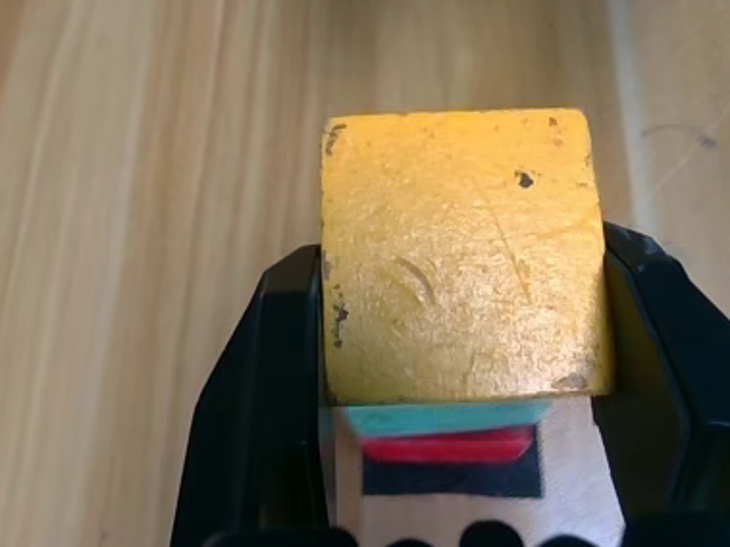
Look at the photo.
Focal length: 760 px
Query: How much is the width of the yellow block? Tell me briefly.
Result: About 3.7 cm.
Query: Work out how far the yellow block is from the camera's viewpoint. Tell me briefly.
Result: 10.2 cm.
